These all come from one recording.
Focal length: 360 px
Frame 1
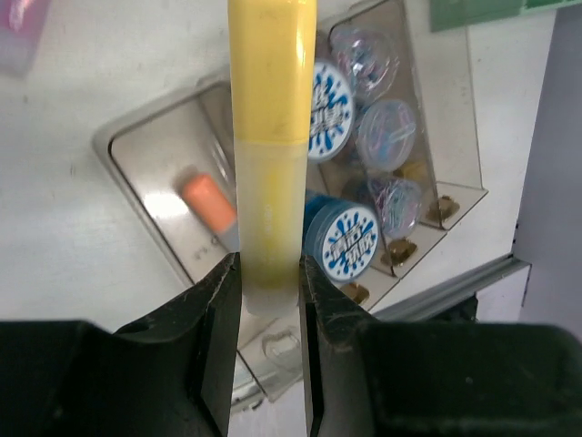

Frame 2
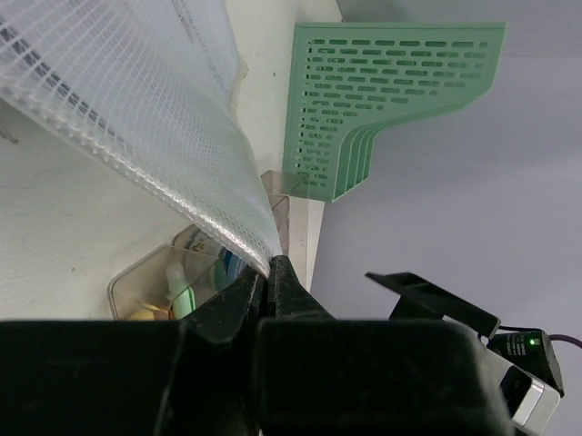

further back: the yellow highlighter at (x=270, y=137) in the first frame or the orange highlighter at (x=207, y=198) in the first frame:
the orange highlighter
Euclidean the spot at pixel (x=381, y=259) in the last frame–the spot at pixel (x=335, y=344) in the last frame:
0.898 metres
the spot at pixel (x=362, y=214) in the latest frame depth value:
0.905 metres
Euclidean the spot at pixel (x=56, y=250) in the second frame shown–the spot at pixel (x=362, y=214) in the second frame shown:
0.755 metres
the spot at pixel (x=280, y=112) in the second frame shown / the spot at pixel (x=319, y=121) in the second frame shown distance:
0.061 metres
